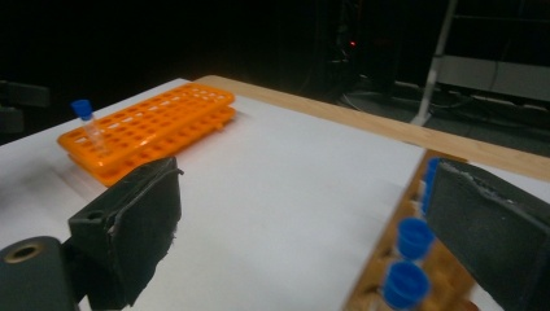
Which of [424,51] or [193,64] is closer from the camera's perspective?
[193,64]

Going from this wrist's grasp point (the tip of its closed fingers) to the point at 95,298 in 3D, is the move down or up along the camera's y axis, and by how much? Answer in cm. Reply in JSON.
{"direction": "down", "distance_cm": 2.4}

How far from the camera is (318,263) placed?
263mm

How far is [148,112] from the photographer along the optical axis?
0.441 m

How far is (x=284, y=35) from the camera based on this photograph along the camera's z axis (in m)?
1.545

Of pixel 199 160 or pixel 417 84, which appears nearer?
pixel 199 160

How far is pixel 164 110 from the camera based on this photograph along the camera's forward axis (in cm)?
44.6

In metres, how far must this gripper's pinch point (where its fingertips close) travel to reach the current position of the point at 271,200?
0.228

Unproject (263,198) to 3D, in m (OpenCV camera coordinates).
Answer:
(-0.012, 0.052, 0.337)

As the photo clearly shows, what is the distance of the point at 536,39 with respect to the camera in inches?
54.25

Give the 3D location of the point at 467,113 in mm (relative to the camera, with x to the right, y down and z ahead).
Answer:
(1185, -260, 1707)

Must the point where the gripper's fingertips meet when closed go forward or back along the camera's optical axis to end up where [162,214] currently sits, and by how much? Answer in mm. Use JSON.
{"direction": "back", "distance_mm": 33}

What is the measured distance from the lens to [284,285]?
247 mm

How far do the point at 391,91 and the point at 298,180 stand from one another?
154.3 centimetres

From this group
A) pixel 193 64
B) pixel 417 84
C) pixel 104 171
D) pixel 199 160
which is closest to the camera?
pixel 104 171

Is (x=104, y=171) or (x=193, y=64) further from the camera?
(x=193, y=64)

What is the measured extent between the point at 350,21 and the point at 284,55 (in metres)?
0.695

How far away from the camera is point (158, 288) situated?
252 mm

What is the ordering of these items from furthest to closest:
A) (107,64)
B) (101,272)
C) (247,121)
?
(107,64), (247,121), (101,272)

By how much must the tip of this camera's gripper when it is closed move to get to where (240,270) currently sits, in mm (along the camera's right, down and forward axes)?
(-40, 99, 150)

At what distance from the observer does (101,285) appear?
62 millimetres

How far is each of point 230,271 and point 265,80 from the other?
1.587m

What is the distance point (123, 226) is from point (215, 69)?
1.706 metres

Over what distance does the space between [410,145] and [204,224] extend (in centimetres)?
30.7

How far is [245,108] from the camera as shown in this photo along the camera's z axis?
21.24 inches

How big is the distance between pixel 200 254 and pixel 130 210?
0.233 metres

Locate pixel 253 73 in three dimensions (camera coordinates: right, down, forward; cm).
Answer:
(-12.4, -51.0, 173.4)
